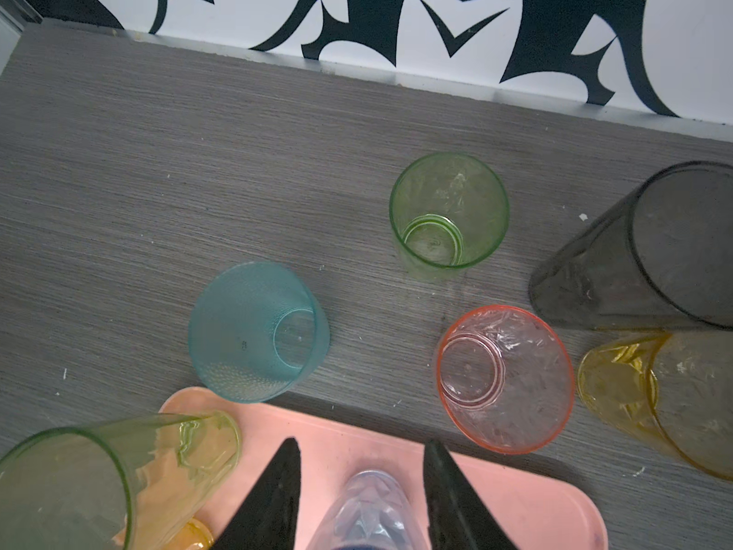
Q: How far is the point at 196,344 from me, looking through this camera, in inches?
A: 7.3 inches or so.
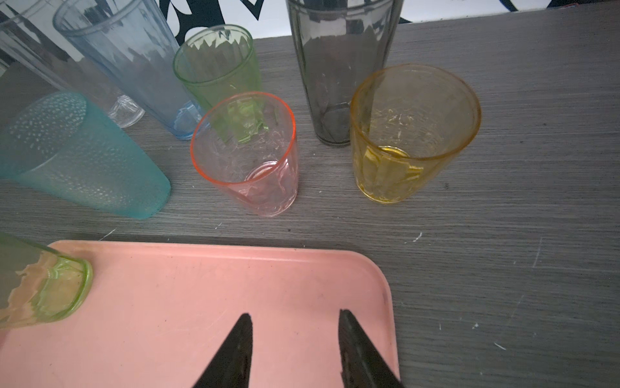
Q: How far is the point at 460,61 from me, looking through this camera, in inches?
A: 11.1 inches or so.
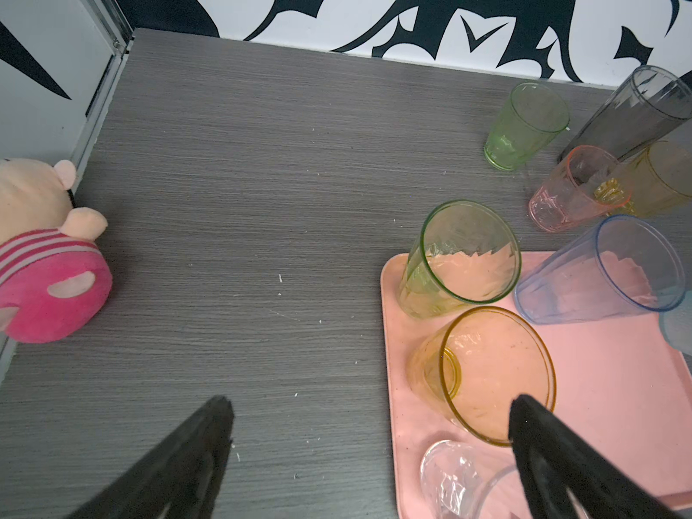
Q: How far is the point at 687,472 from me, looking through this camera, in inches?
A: 11.8 inches or so.
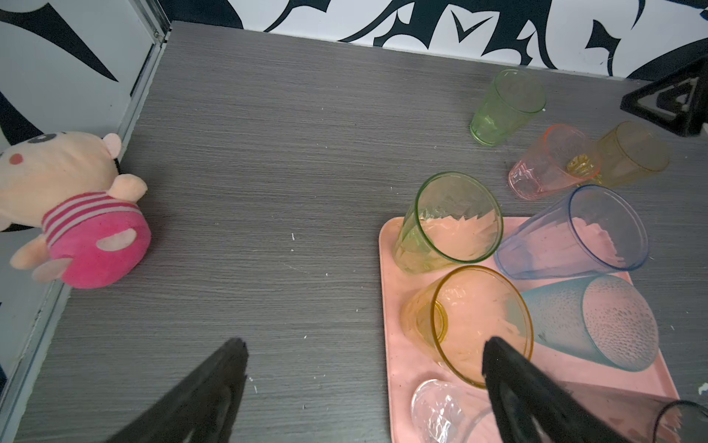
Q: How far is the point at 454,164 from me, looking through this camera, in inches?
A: 16.7 inches or so.
